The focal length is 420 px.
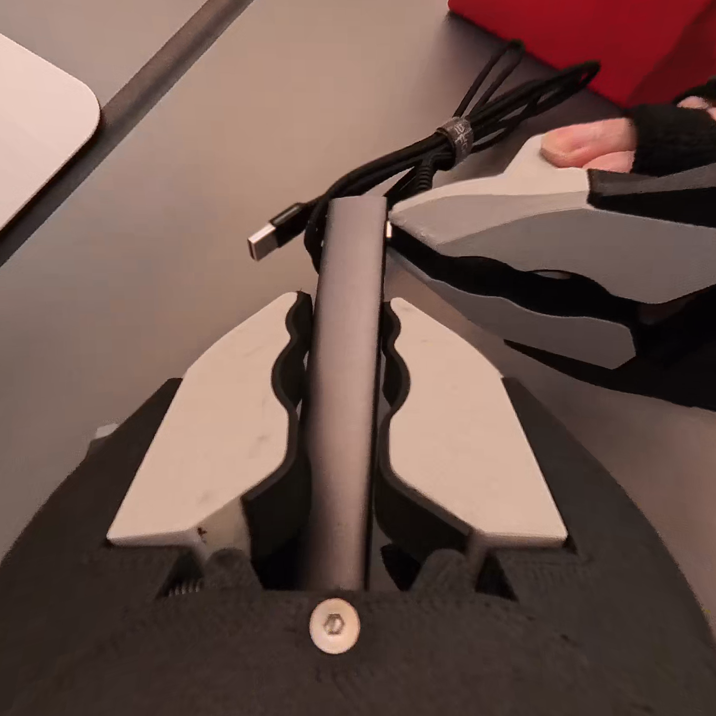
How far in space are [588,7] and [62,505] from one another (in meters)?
0.32

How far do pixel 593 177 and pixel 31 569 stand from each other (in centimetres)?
13.9

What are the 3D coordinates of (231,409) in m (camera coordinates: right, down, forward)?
(-0.026, 0.010, 0.086)

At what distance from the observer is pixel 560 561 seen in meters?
0.06

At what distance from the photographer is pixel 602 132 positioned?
0.12 metres

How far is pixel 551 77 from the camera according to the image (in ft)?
0.62

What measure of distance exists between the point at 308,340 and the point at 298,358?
1.3 centimetres

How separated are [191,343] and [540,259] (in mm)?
171

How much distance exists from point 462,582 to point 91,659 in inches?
1.78

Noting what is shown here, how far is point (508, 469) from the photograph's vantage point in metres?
0.07

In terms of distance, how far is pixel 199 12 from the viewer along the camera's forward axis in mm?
259

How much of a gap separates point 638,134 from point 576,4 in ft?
0.61

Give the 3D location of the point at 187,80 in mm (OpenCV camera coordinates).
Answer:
(-106, -173, 249)

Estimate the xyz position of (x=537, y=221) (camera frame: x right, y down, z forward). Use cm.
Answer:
(4.8, -3.7, 11.1)

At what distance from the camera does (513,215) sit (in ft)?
0.37

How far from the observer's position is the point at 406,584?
0.20m

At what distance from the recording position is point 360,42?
26.5 centimetres

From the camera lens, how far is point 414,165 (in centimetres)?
16.6
